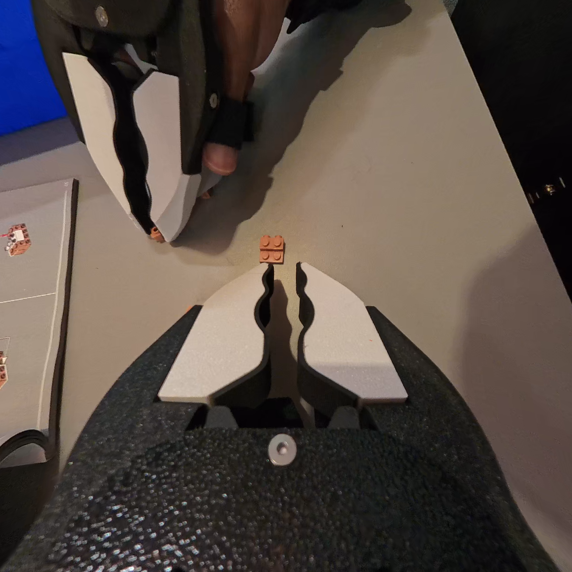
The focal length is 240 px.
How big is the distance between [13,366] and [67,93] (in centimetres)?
16.8

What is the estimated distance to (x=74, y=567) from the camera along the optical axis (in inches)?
1.41

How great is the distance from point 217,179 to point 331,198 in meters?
0.08

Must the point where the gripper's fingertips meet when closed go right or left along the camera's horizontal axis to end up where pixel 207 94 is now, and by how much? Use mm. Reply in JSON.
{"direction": "left", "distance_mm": 35}

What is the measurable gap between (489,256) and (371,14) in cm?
23.7

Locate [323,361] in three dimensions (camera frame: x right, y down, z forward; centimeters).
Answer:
(1.1, 2.3, 7.2)

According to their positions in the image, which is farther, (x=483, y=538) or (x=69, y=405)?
(x=69, y=405)

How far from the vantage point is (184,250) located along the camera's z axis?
0.562 ft

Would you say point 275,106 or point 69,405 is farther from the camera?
point 275,106

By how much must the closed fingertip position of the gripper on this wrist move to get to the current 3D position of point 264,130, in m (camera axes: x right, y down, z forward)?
(-0.016, -0.114, 0.049)

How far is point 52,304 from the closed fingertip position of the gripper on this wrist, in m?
0.16

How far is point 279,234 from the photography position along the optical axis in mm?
169

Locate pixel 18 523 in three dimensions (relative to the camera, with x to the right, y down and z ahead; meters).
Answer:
(-0.151, 0.134, 0.135)

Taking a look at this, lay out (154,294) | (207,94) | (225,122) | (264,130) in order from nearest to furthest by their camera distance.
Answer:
(207,94) < (225,122) < (154,294) < (264,130)

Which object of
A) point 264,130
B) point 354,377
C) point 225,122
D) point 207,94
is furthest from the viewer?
point 264,130

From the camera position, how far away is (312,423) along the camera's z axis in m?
0.14

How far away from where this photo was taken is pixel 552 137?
0.15 m

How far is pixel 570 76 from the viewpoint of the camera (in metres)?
0.14

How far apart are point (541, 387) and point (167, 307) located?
22.7cm

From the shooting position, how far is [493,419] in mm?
130

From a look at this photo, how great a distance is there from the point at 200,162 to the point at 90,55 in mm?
67

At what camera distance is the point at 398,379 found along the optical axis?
2.63 inches

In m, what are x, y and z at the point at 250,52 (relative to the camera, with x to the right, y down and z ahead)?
(-0.019, -0.124, 0.127)

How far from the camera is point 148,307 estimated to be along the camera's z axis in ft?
0.53

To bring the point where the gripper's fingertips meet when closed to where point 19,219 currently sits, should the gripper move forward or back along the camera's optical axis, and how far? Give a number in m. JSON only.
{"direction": "forward", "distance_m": 0.043}

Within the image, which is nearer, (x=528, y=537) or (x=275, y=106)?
(x=528, y=537)

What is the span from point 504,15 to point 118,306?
1.095 feet
